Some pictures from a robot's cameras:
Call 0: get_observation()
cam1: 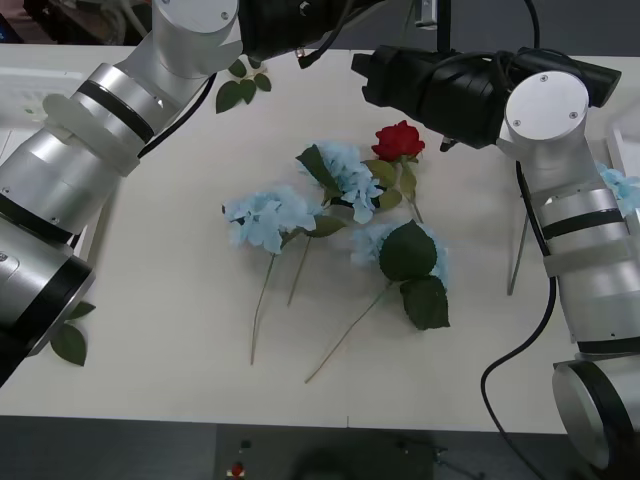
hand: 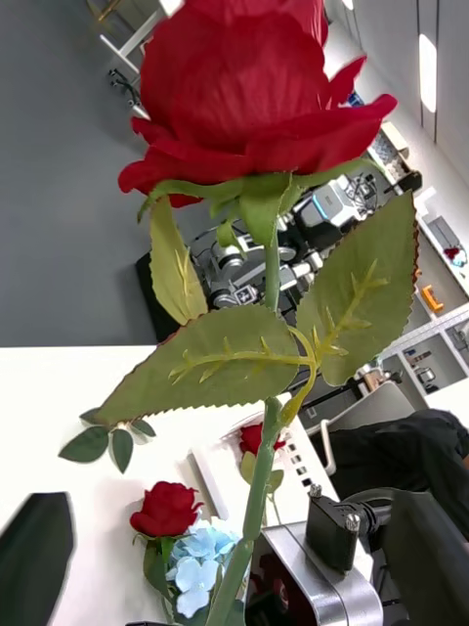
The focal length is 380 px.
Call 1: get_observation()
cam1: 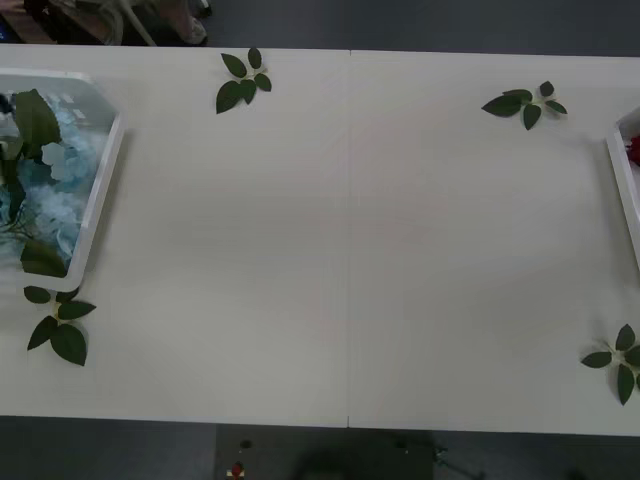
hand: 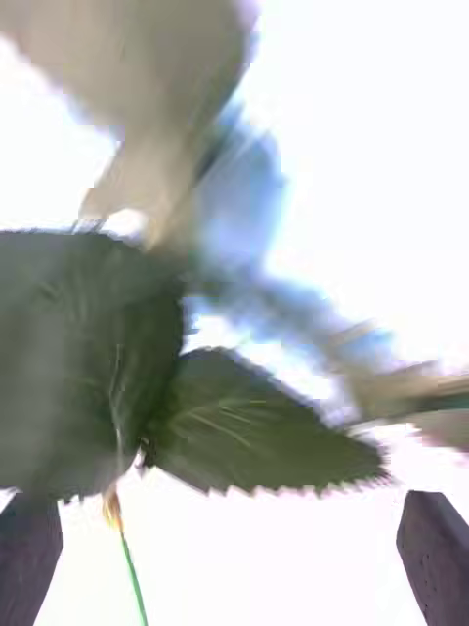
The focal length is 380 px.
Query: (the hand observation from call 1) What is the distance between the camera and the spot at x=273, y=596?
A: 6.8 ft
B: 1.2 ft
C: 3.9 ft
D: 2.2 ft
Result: B
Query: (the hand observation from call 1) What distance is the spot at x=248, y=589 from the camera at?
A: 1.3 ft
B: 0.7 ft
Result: A
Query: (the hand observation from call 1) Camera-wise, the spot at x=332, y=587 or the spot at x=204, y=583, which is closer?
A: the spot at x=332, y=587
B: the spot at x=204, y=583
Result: A
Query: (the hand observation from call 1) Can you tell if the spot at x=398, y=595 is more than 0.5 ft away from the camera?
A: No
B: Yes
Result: B
